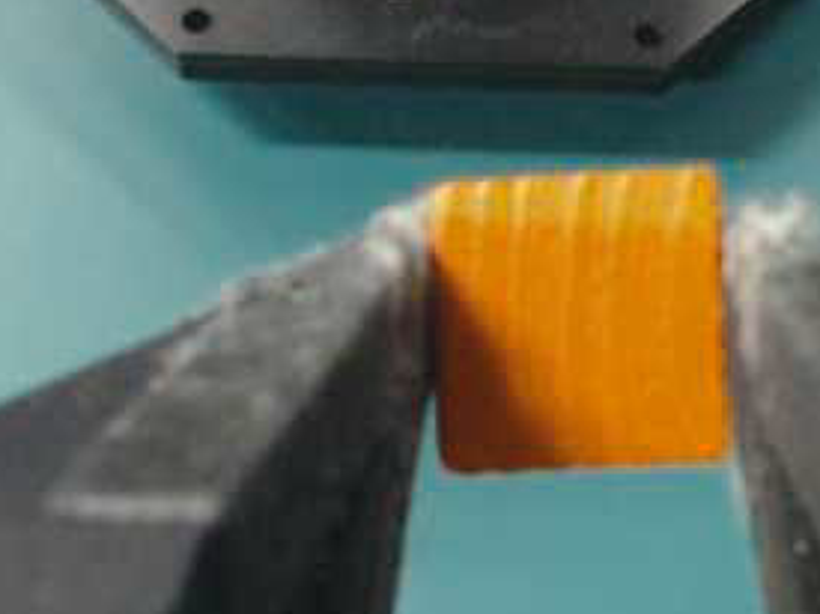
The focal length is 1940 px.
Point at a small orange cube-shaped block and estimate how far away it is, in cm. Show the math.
Position in the image: (576, 314)
Edges: (434, 327), (726, 313)
Size in the image = √((726 - 434)² + (327 - 313)²) = 292 px
Actual size ≈ 2.2 cm
Depth = focal length · actual size / size in the image = 1940 · 2.2 / 292 = 14.6 cm
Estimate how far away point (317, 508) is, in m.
0.111
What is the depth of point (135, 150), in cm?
33.9
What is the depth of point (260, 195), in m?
0.336
